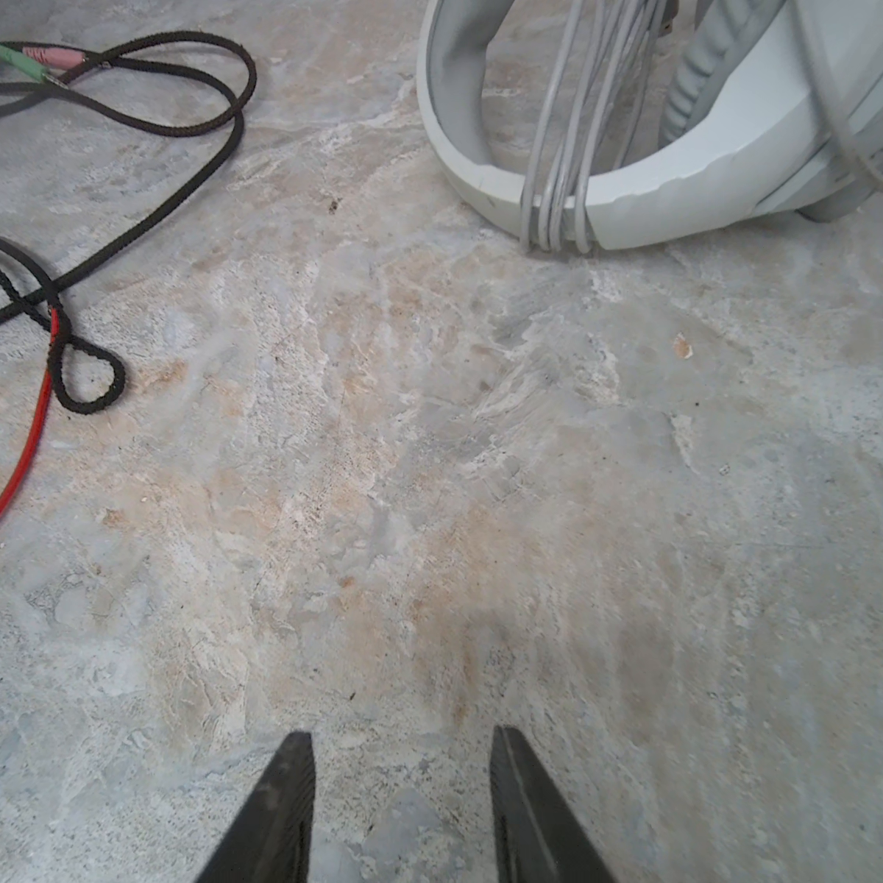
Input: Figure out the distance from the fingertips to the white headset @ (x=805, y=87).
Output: approx. 0.197 metres
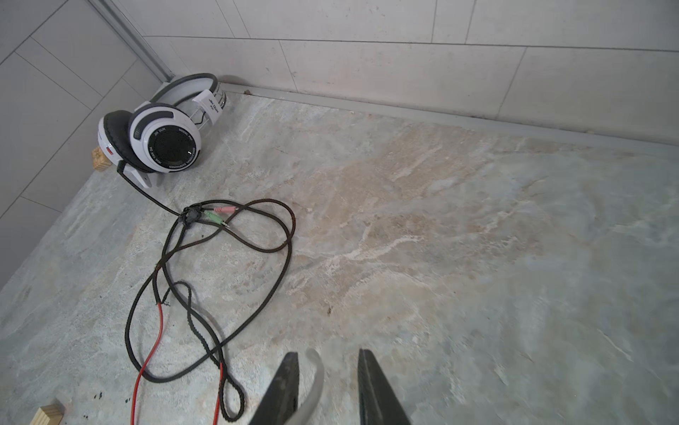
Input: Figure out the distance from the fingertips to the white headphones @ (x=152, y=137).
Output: approx. 0.406 metres
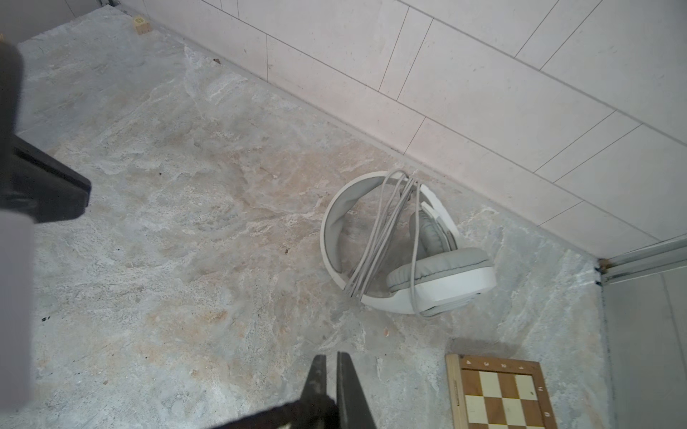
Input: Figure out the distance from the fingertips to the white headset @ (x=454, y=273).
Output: approx. 0.197 metres
